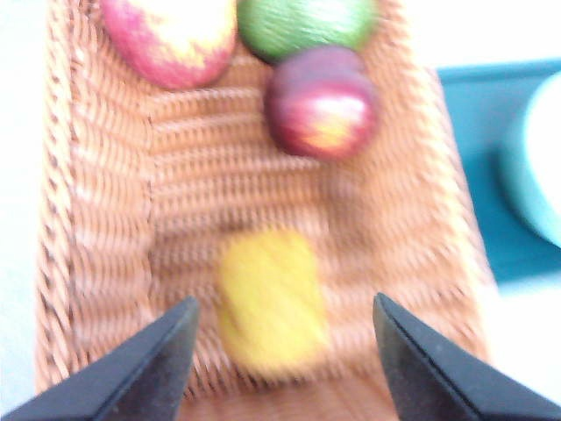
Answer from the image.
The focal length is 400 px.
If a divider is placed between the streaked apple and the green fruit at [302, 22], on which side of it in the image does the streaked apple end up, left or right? left
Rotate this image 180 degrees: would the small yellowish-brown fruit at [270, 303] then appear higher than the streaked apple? yes
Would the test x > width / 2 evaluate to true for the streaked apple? no
